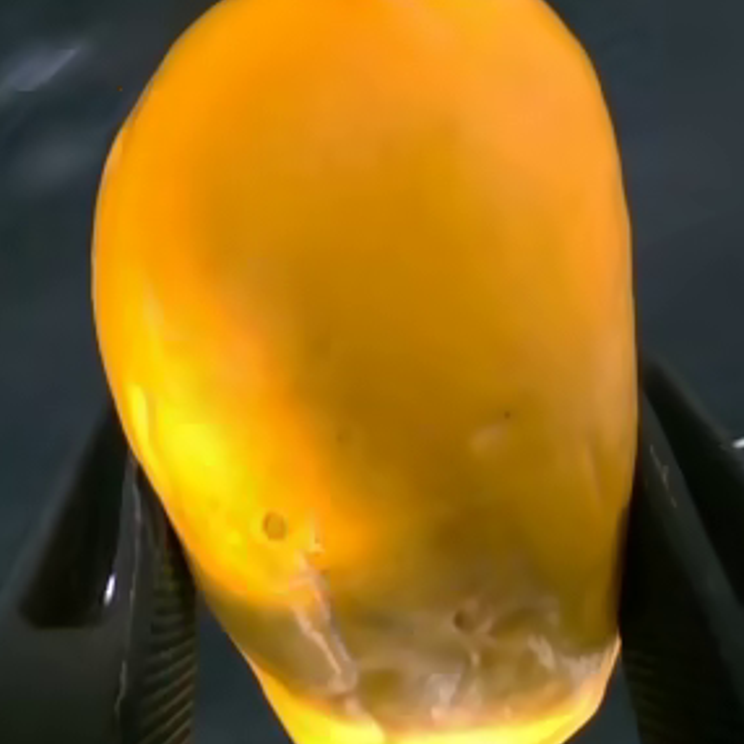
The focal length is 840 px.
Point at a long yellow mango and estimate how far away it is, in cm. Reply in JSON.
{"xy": [370, 339], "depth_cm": 6.8}
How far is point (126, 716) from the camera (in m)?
0.07
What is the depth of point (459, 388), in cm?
7.0
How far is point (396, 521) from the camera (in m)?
0.08
